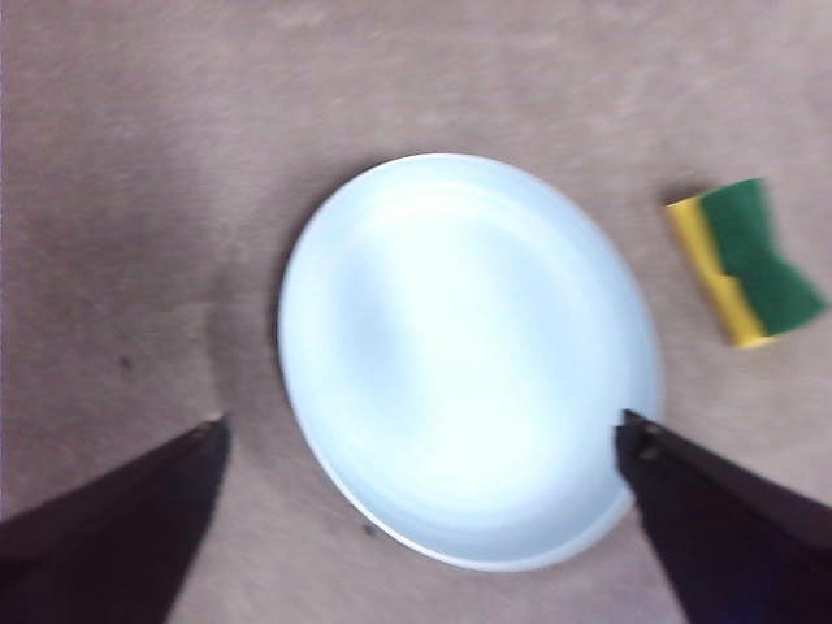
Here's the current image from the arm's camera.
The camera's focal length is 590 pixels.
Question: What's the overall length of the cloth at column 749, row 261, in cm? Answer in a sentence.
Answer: It's 9.8cm long.

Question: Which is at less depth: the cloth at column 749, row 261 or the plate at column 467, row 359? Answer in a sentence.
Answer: The plate is closest.

